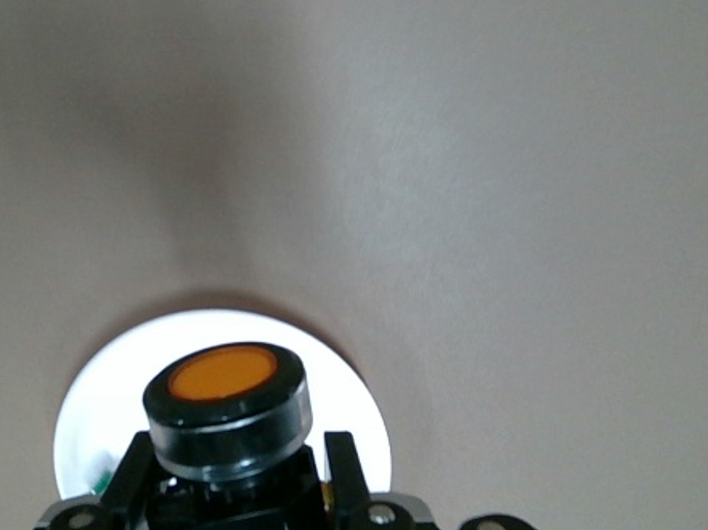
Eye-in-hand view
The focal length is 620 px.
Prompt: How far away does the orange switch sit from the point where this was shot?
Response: Approximately 119 mm.

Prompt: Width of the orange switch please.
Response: Approximately 33 mm.

